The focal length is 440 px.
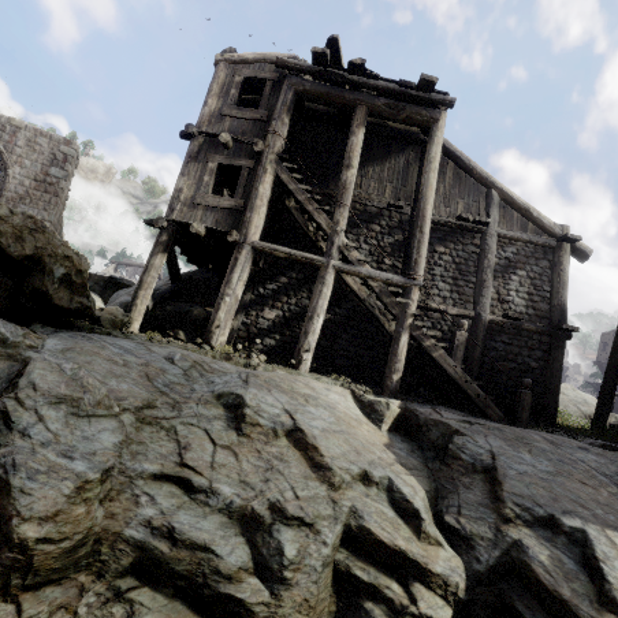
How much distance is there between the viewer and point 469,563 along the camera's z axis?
6.96 meters

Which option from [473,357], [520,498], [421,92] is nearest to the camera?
[520,498]

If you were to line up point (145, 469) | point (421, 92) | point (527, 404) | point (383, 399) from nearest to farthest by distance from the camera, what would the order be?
point (145, 469), point (383, 399), point (527, 404), point (421, 92)

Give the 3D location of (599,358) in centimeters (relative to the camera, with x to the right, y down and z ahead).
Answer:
(2792, 473, 4174)

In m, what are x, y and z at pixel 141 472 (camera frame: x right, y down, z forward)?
(-2.25, 2.19, 5.95)

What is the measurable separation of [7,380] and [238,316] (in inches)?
310

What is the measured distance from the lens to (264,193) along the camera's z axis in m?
12.0

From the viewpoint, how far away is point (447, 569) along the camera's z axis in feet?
21.8

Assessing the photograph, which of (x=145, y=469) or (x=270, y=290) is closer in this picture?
(x=145, y=469)

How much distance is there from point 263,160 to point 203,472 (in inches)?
347

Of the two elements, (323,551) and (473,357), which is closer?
(323,551)

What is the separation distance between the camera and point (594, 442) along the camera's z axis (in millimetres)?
10516

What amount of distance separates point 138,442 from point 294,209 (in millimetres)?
9548

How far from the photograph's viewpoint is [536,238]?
14.1m

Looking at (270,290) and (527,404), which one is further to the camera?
(270,290)

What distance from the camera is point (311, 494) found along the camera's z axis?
6494mm

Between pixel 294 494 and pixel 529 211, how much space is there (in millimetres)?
12297

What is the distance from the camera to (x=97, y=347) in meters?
7.15

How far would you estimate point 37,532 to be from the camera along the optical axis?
466 cm

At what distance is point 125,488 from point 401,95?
11.9m

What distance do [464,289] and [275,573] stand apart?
34.7 feet

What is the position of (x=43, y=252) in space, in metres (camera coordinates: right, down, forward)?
(-4.61, -1.00, 7.64)

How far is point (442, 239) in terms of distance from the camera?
1420cm
